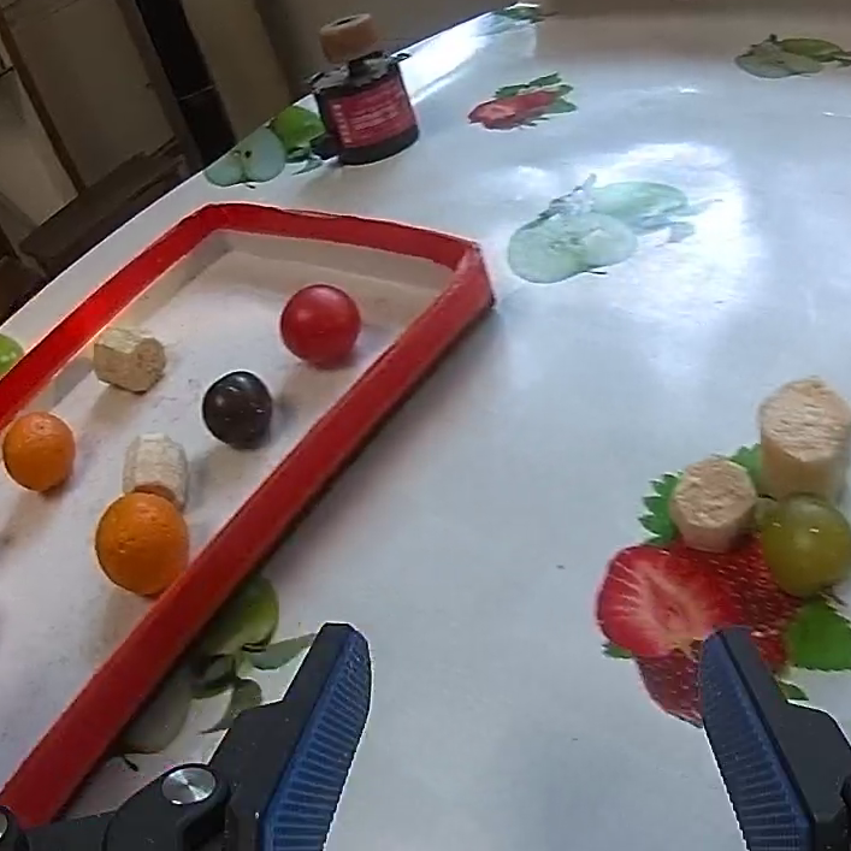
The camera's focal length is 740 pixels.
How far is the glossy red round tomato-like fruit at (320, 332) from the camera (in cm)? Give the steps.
Actual size ≈ 3.3 cm
Edges: (320, 284), (320, 366)
Size in pixels = 366 - 284 = 82 px
Depth = focal length · actual size / size in pixels = 740 · 3.3 / 82 = 29.8 cm
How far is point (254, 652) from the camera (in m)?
0.21
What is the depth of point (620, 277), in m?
0.30
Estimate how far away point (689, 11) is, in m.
0.52
